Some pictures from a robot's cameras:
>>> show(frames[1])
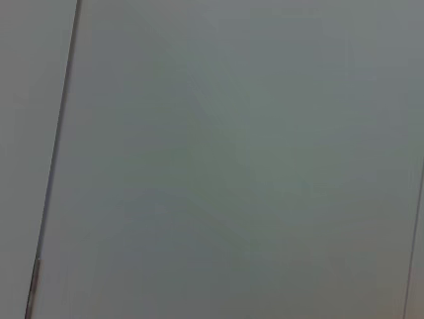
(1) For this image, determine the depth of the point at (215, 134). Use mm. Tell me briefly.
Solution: It's about 495 mm away.
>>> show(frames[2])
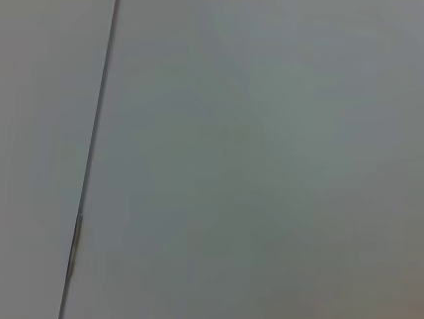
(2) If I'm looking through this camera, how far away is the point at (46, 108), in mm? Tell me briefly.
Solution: Close to 408 mm.
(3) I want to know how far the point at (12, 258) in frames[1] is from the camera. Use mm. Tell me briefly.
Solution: It's about 406 mm away.
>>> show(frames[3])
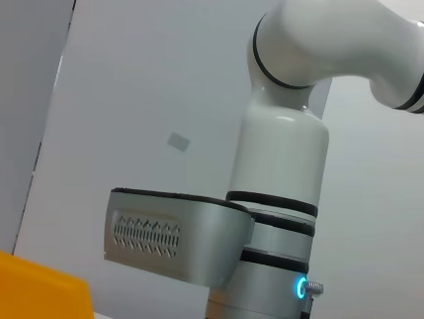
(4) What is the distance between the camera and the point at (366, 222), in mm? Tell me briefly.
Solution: The point at (366, 222) sits about 2675 mm away.
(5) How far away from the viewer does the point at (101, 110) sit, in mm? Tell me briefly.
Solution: It's roughly 886 mm from the lens.
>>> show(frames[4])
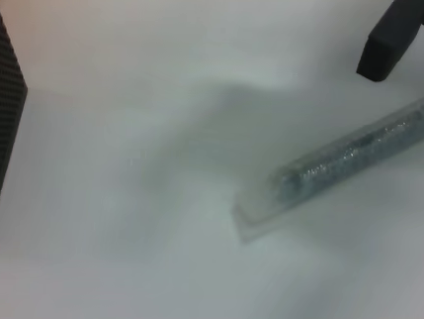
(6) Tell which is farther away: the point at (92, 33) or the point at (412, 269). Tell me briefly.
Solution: The point at (92, 33), by depth.
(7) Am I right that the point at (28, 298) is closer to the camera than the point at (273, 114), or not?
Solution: yes
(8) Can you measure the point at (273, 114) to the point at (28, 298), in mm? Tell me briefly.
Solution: ~122 mm
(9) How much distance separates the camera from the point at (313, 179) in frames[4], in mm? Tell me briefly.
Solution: It's 234 mm away.
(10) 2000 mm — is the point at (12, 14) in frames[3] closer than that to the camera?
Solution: yes
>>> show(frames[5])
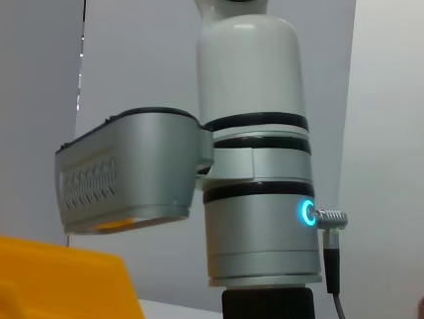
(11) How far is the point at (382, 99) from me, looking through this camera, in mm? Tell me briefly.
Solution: Approximately 2610 mm.
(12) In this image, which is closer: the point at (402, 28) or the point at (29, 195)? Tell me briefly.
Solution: Going with the point at (29, 195).
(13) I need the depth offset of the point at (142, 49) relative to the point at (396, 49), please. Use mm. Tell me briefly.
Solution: That's about -1710 mm.
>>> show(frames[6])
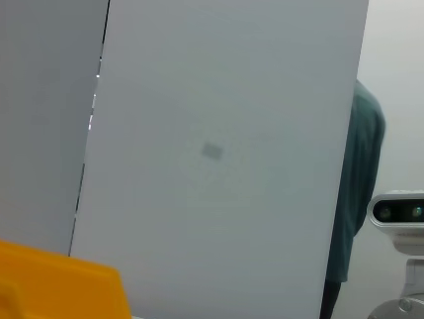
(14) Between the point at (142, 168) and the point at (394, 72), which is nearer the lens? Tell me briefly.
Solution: Looks like the point at (142, 168).
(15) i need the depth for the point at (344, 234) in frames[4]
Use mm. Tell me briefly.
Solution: About 233 mm.
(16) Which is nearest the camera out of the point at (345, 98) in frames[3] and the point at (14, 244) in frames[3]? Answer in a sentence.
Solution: It looks like the point at (14, 244) in frames[3] is nearer.
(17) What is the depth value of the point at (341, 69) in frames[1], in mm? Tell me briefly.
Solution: I'd estimate 576 mm.
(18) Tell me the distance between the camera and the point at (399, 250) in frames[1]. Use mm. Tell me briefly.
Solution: Roughly 622 mm.
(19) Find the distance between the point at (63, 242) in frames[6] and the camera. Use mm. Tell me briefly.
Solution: It's about 923 mm away.
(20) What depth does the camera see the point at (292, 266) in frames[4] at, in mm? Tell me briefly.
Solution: Maybe 226 mm.
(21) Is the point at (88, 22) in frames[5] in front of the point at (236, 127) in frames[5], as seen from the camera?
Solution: no
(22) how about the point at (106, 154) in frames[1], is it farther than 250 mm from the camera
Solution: yes
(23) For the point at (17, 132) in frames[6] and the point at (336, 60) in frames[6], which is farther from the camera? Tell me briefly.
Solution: My answer is the point at (336, 60) in frames[6].
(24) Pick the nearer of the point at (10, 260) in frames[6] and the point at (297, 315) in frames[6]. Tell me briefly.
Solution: The point at (10, 260) in frames[6], I think.
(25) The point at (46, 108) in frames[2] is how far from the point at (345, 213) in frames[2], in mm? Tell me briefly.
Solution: About 276 mm apart.
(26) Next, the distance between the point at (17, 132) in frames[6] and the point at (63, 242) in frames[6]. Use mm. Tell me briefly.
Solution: Around 230 mm.
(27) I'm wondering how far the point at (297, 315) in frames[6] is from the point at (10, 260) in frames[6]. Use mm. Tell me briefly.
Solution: Best guess: 499 mm.
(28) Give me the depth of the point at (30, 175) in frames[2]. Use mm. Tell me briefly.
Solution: 404 mm from the camera.
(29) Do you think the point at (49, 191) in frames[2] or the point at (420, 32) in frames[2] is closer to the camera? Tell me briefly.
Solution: Going with the point at (49, 191) in frames[2].
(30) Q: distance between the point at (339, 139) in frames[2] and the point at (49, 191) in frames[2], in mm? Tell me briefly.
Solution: Around 257 mm.
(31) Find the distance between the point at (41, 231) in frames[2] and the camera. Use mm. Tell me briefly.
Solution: It's 409 mm away.
